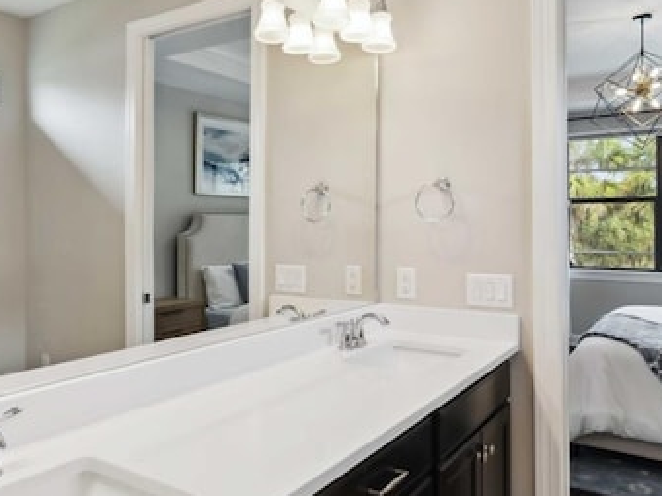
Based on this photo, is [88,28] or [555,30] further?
[555,30]

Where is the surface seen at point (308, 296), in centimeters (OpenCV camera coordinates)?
(-9, 18, 213)

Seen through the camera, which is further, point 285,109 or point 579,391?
point 579,391

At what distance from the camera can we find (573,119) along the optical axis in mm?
6037

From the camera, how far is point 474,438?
5.83ft

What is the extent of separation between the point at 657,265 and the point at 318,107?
4891 millimetres

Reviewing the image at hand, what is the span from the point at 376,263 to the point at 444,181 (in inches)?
16.7

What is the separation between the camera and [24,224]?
3.80 feet

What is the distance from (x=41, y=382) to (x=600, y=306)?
589 cm

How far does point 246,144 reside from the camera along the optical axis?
1.85 m

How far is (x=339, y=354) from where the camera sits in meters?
2.02

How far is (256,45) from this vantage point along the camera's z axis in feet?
6.16

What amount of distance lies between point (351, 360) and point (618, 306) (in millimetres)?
4870

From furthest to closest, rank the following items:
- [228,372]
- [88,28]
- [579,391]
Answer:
[579,391], [228,372], [88,28]

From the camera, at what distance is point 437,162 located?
2.27 m

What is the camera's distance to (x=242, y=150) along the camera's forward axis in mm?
1830

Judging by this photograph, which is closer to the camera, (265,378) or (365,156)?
(265,378)

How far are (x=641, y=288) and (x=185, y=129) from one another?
5.47 m

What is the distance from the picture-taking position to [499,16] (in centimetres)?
213

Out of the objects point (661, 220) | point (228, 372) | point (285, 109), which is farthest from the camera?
point (661, 220)

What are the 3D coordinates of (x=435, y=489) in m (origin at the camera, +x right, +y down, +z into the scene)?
(0.25, 0.60, 1.51)

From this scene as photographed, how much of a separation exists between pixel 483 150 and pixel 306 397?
3.82ft

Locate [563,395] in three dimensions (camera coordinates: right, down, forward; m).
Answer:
(0.78, 0.50, 2.08)
